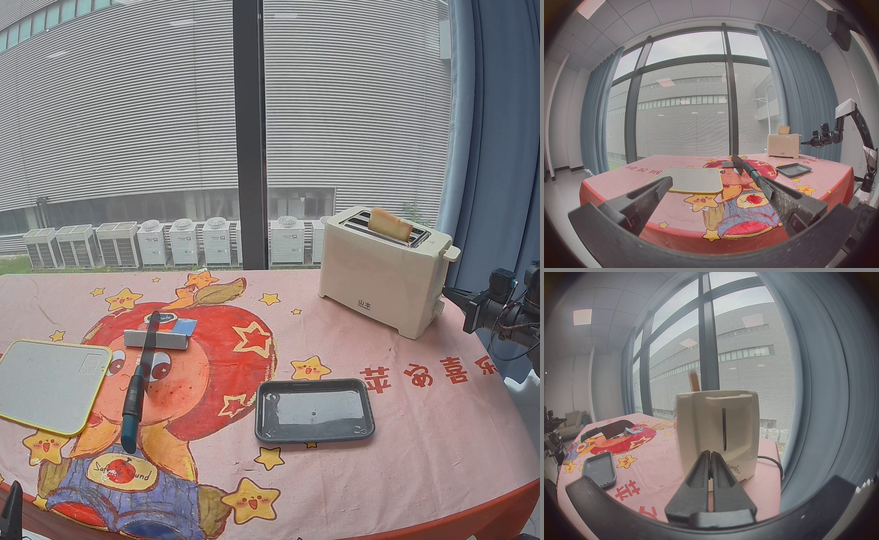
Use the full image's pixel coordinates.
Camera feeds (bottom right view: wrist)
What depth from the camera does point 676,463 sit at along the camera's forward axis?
0.603 ft

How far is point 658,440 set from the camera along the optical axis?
0.948 ft

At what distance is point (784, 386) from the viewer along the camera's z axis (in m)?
0.429

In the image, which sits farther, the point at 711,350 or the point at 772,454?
the point at 711,350

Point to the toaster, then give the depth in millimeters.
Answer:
(718, 429), 108 millimeters

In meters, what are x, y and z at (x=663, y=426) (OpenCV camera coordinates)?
(-0.253, 0.108, 0.439)

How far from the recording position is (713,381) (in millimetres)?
687

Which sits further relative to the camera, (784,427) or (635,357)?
(635,357)

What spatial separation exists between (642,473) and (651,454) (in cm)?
7.1

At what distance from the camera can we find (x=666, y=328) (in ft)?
3.406

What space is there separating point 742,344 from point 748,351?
0.075 metres

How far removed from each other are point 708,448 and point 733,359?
2.179 feet

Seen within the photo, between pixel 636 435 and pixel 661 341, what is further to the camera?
pixel 661 341

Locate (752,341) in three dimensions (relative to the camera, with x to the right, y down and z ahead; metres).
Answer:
(0.282, -0.447, 0.516)

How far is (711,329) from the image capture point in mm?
633

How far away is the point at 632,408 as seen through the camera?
5.607 feet

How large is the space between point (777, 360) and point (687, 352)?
84.2cm

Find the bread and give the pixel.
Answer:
(695, 382)

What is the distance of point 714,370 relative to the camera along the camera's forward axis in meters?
0.689
